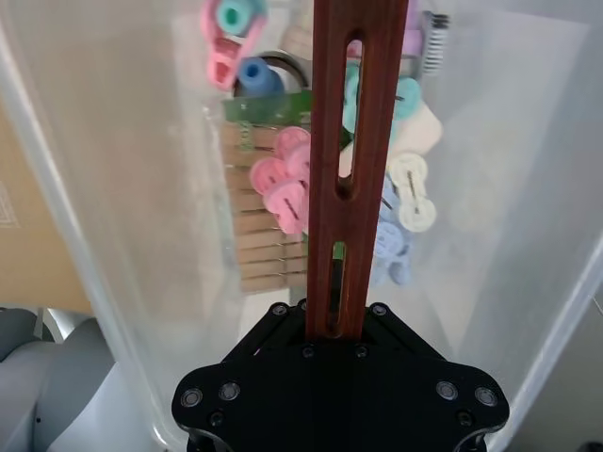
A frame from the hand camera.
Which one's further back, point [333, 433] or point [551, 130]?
Point [551, 130]
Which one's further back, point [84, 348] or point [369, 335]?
Point [84, 348]
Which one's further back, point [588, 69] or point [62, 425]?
Point [62, 425]
